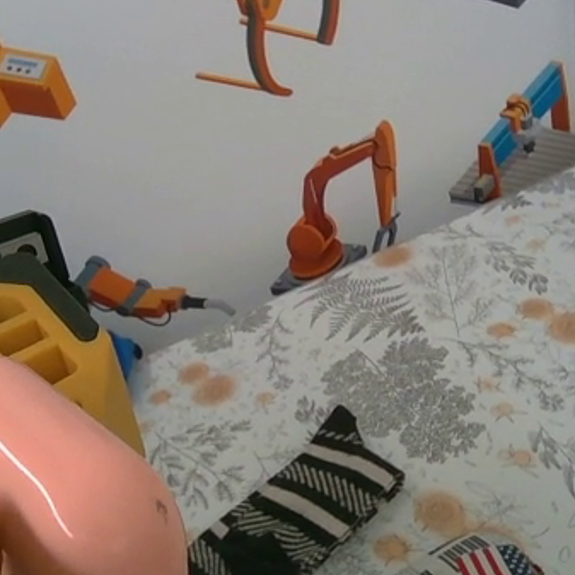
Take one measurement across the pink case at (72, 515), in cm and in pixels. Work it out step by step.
Actual span ≈ 2.4 cm
Opposite edges: (4, 554), (152, 470)
Span in the image = sqrt((152 - 4)^2 + (554 - 470)^2) = 170 px
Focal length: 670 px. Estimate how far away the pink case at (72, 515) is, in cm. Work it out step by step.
Depth = focal length * actual span / span in the image = 670 * 2.4 / 170 = 9.5 cm
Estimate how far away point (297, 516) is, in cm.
43.9
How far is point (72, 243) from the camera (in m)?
0.691
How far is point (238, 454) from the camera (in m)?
0.524
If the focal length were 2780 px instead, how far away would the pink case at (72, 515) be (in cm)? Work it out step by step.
Depth = focal length * actual span / span in the image = 2780 * 2.4 / 170 = 39.2 cm
